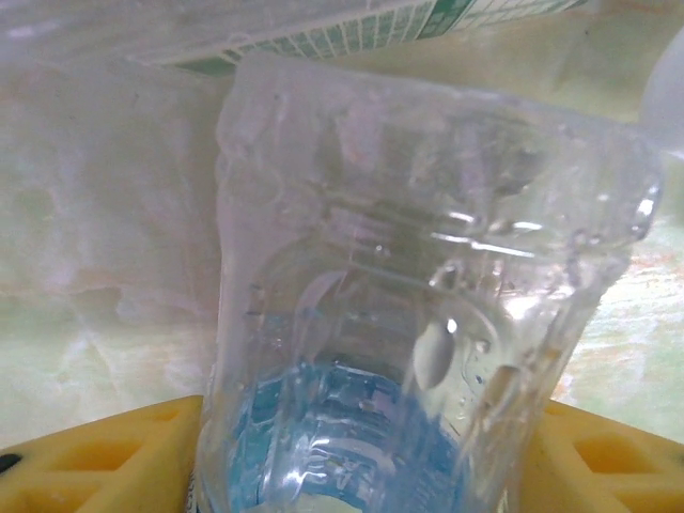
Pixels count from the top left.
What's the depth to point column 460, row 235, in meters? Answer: About 0.087 meters.
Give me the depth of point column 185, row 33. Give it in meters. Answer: The depth is 0.093 meters.
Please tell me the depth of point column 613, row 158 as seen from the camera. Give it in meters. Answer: It's about 0.094 meters away.
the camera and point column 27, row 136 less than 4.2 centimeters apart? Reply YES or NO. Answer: NO
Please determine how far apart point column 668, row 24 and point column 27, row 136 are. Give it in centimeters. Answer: It comes to 14.7 centimeters.
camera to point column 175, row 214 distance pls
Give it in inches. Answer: Approximately 4.2 inches.
